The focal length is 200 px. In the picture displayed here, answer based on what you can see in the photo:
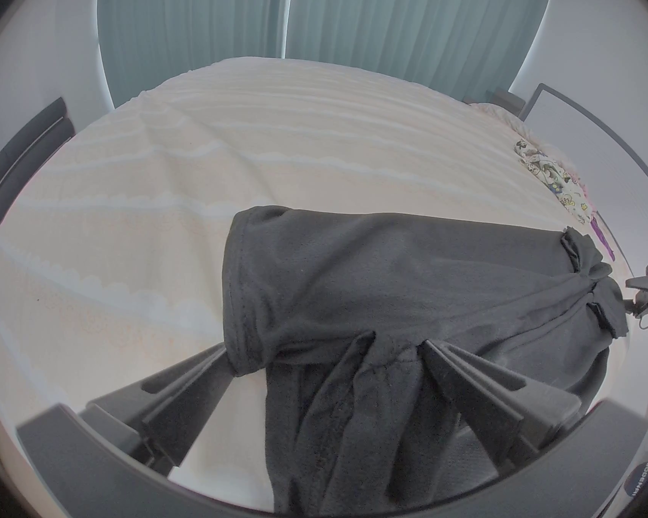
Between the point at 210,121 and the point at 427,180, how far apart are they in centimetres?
28.2

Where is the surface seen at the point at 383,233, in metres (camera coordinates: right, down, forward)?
(0.037, -0.016, 0.118)

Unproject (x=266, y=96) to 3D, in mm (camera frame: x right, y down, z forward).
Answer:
(-106, -286, 276)

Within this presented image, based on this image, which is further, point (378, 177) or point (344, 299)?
point (378, 177)

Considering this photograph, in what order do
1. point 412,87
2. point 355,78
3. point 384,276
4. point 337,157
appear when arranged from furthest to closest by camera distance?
point 412,87
point 355,78
point 337,157
point 384,276

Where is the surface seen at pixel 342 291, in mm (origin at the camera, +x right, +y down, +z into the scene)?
(9, 16, 94)

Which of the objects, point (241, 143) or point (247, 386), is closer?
point (247, 386)

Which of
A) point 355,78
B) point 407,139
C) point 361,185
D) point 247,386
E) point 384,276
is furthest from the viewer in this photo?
point 355,78

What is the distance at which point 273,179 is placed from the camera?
15.1cm

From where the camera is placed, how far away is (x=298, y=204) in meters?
0.139

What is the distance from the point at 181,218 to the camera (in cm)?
12.0

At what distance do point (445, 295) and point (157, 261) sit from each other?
180 mm

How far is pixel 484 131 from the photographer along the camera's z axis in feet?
1.459

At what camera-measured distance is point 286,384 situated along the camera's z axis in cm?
7.7

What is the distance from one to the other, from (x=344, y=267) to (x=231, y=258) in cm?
5.8

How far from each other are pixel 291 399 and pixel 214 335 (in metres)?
0.047

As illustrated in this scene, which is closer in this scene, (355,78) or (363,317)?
(363,317)

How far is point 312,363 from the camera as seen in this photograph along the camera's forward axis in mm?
80

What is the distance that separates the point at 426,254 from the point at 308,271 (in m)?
0.077

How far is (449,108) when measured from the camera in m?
0.535

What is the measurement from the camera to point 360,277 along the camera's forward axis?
9.8cm

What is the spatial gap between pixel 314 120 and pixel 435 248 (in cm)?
22.7

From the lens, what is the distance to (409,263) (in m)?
0.109
